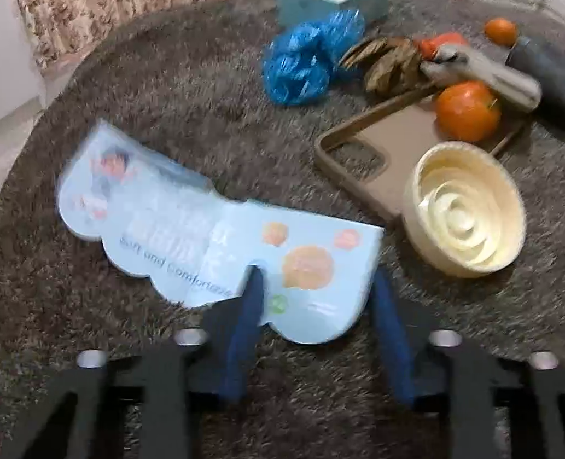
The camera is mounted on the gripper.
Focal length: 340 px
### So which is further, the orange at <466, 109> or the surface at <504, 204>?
The orange at <466, 109>.

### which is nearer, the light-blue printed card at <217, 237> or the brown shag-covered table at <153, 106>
The light-blue printed card.

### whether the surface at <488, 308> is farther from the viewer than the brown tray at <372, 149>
No.

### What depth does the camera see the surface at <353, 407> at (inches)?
4.1in.

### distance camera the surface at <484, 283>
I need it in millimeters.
127mm.

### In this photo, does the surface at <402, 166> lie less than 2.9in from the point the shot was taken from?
No.

